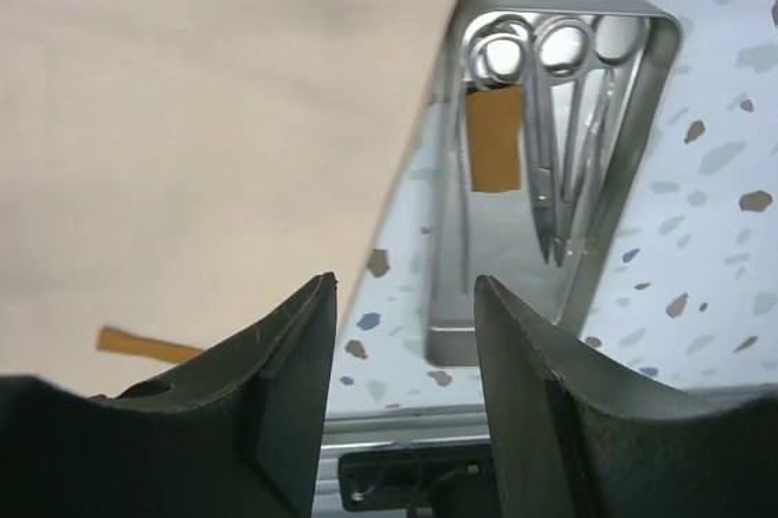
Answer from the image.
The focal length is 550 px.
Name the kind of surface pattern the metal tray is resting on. The tray is resting on a white surface with a speckled, terrazzo-like pattern.
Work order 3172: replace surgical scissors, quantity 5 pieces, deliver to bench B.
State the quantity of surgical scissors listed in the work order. 5 pieces
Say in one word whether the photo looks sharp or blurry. Blurry
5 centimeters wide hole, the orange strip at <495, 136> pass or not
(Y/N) Y
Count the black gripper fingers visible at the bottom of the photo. There are two black gripper fingers.
